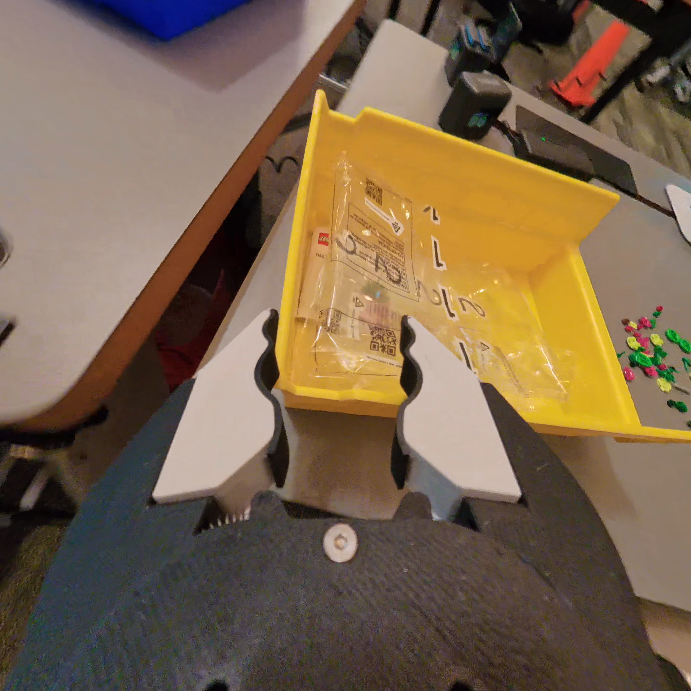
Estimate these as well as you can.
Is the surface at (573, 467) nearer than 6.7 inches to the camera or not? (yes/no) no
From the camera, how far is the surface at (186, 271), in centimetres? 19.2 centimetres
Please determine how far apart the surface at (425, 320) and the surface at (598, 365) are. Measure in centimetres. 15.2 centimetres
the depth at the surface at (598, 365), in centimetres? 23.8 centimetres
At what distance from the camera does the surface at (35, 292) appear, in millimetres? 139 millimetres
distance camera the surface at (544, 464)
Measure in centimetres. 6.8 centimetres
